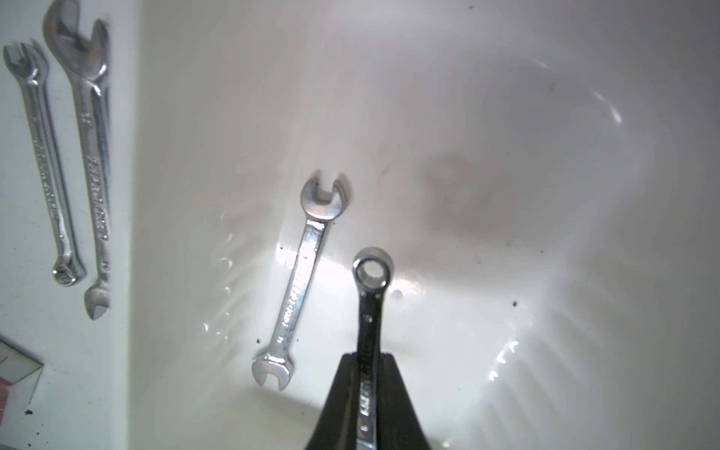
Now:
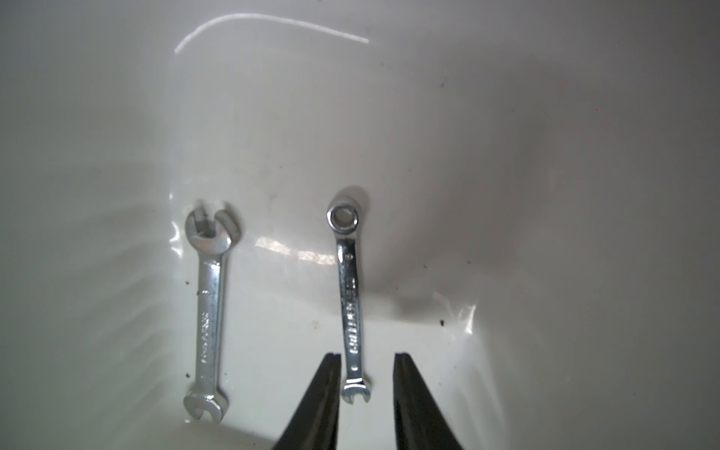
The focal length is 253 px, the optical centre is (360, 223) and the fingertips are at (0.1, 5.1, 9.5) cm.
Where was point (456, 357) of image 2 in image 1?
[509, 346]
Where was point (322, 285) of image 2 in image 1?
[411, 257]
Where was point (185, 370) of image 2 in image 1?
[258, 335]
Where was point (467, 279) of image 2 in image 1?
[543, 263]
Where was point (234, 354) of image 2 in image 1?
[311, 321]
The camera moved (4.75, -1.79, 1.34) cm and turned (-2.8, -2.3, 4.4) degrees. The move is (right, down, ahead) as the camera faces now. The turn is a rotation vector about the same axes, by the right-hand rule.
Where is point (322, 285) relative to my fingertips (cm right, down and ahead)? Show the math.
Match in image 1: (411, 257)
Lens distortion: small
With the camera's turn undone = (411, 257) rotated by (2.8, 2.3, -4.4) degrees = (423, 240)
Disparity in x = 423 - 322 = 101 px
Pixels from centre = 423 - 360 = 63 px
Depth = (focal length * move right - pixels from centre * move ahead) / disparity = (253 * 4.75 - 63 * 1.34) / 101 = (1201.75 - 84.42) / 101 = 1117.33 / 101 = 11.1 cm
Right of the camera ≈ -1.7 cm
Down from the camera ≈ 2.5 cm
Offset = (right, down, depth) - fingertips = (-1.7, 2.5, 11.1) - (0.1, 5.1, 9.5) = (-1.8, -2.6, 1.6) cm
Would the fingertips close on that exact spot? no
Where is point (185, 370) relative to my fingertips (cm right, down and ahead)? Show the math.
Match in image 1: (258, 335)
Lens distortion: small
With the camera's turn undone = (258, 335) rotated by (2.8, 2.3, -4.4) degrees = (280, 326)
Disparity in x = 280 - 185 = 95 px
Pixels from centre = 280 - 360 = -80 px
Depth = (focal length * move right - pixels from centre * move ahead) / disparity = (253 * 4.75 - (-80) * 1.34) / 95 = (1201.75 - (-107.2)) / 95 = 1308.95 / 95 = 13.8 cm
Right of the camera ≈ -9.6 cm
Down from the camera ≈ 7.5 cm
Offset = (right, down, depth) - fingertips = (-9.6, 7.5, 13.8) - (0.1, 5.1, 9.5) = (-9.7, 2.4, 4.3) cm
Would the fingertips close on that exact spot? no
